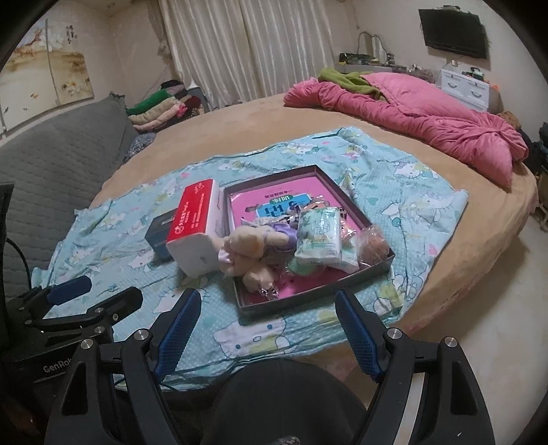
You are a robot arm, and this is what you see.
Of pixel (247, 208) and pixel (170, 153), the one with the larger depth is pixel (170, 153).
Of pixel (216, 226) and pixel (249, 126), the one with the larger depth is pixel (249, 126).
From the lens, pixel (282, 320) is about 0.260 meters away.
